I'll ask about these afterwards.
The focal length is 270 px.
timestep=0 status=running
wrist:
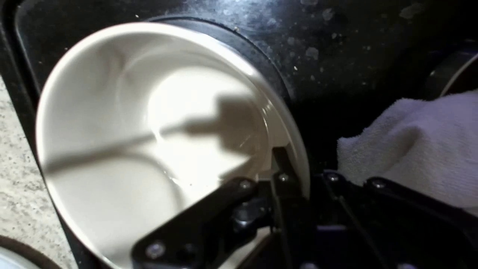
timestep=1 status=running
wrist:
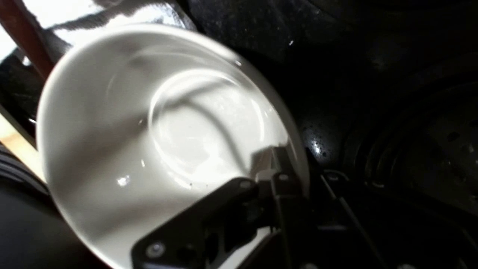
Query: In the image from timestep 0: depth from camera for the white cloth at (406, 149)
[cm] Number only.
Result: 16.0
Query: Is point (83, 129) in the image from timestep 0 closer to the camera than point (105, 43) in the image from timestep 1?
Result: No
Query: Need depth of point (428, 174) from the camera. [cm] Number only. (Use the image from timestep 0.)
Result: 15.2
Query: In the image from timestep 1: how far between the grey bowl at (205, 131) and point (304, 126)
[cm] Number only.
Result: 8.8
